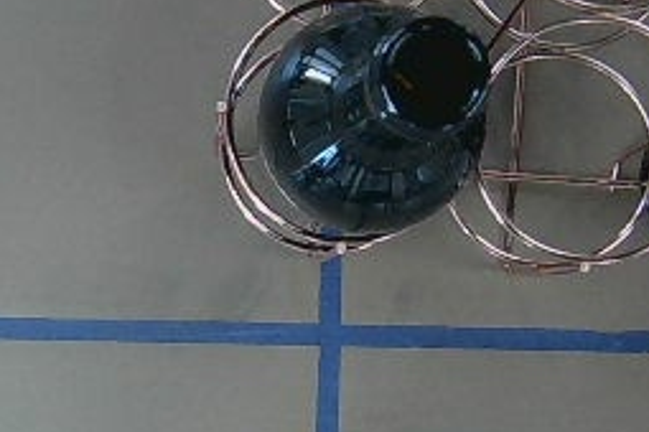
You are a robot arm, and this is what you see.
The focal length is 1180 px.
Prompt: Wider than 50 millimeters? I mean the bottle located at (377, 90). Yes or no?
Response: Yes.

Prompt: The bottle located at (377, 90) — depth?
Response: 27.3 centimeters.

